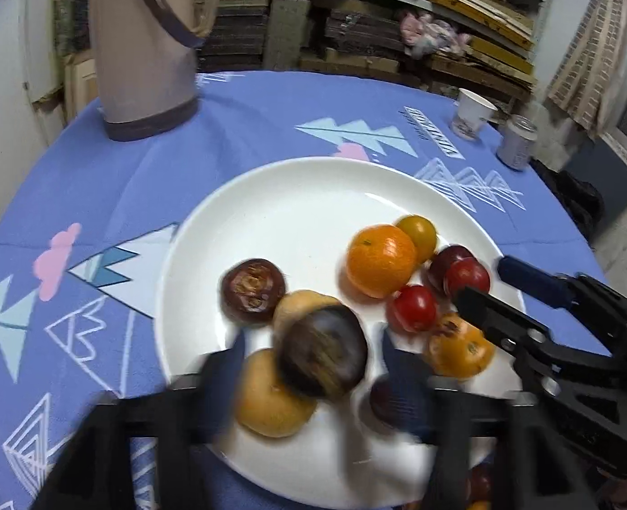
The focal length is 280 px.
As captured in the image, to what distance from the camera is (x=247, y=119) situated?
34.5cm

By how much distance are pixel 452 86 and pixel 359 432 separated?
1.523 meters

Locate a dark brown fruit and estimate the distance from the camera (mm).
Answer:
(322, 351), 102 mm

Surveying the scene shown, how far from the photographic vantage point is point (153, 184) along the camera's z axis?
24.7 centimetres

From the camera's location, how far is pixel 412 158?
0.337 meters

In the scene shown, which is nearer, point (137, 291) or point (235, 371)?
point (235, 371)

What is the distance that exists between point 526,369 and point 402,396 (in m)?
0.056

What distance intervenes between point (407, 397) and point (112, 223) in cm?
26.6

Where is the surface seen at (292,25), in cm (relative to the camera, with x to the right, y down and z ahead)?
(-9.7, -103.8, 94.0)

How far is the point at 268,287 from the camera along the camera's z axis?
0.158m

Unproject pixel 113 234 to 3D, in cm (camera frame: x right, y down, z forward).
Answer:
(-17.9, -1.9, 20.2)

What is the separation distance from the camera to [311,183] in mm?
234

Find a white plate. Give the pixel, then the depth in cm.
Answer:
(295, 204), 22.8 cm

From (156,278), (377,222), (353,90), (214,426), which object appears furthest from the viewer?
(353,90)

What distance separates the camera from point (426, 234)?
0.619 feet

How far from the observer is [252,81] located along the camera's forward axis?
43.4 centimetres

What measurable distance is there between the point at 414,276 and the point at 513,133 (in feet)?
1.245

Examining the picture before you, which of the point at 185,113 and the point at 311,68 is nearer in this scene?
the point at 185,113

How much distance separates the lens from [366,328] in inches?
7.08
